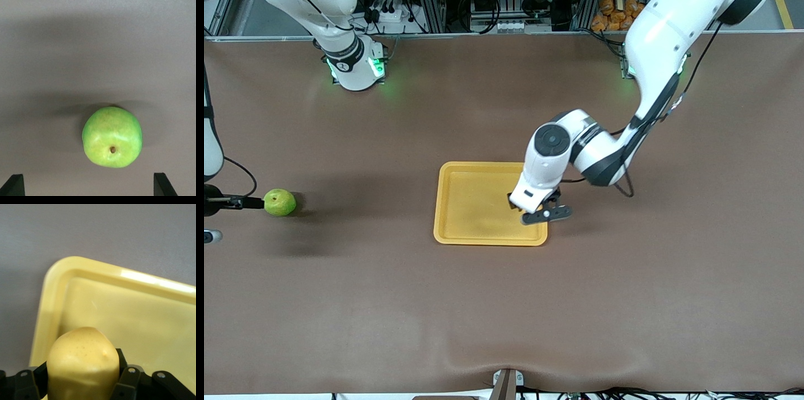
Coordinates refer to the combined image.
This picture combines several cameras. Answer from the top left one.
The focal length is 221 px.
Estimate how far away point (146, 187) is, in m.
0.388
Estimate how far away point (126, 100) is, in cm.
32.1
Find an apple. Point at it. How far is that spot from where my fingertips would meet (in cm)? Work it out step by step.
Where the fingertips would meet: pixel (89, 177), depth ≈ 16.4 cm
Apple: pixel (112, 137), depth ≈ 27.3 cm
Forward = object depth − fingertip depth = 27.3 − 16.4 = 10.9 cm
Right of the fingertips ≈ 2.2 cm
Down from the fingertips ≈ -1.0 cm
Total distance = √(forward² + right² + down²) = √(10.9² + 2.2² + (-1.0)²) = 11.2 cm
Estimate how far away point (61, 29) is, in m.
0.282
